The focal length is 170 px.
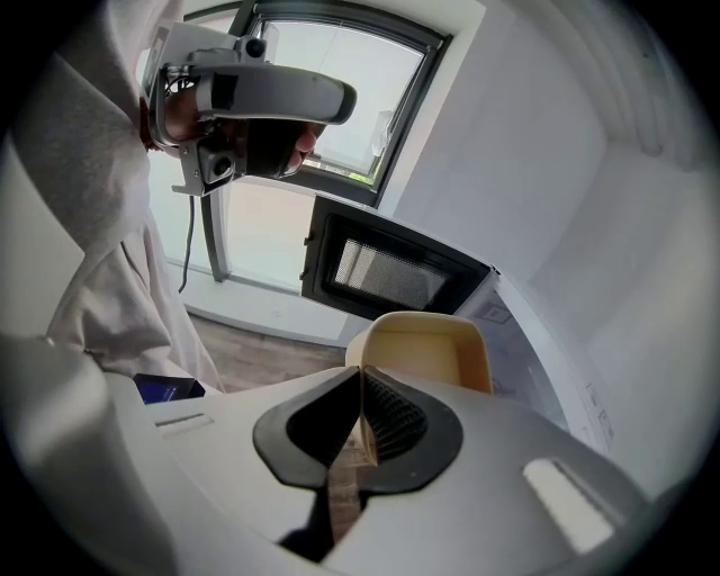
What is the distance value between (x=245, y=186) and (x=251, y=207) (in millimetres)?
125

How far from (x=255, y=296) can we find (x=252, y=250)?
0.308 m

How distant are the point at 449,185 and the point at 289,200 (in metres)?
0.778

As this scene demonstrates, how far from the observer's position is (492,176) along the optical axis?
42.0 centimetres

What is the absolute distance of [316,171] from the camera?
693 millimetres

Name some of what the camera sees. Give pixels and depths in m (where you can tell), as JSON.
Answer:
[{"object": "container", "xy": [428, 350]}, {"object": "microwave", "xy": [389, 272], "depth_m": 0.325}]

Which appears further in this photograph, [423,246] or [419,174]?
[419,174]

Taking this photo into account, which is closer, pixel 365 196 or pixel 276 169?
pixel 276 169

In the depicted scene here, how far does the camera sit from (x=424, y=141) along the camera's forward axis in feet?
1.298

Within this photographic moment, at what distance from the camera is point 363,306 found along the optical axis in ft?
1.233

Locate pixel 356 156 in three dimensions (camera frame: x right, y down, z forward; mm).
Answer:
(-37, -785, 875)

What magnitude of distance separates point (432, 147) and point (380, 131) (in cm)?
54.1

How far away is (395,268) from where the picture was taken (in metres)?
0.317

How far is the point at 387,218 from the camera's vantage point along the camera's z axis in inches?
9.81

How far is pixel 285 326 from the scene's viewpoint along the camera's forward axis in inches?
37.91

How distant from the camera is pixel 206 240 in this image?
766 millimetres

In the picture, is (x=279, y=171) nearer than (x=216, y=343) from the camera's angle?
Yes

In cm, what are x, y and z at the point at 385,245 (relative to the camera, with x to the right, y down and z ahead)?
(4.0, -7.1, 28.5)
